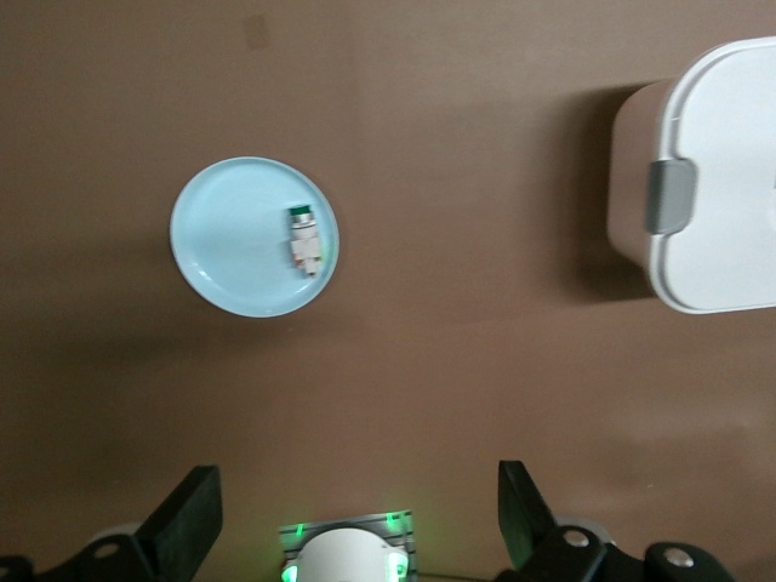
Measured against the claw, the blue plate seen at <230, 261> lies left.
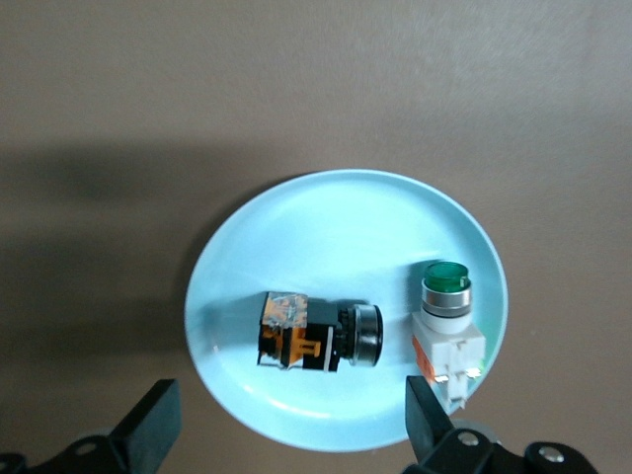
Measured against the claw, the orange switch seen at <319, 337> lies right.
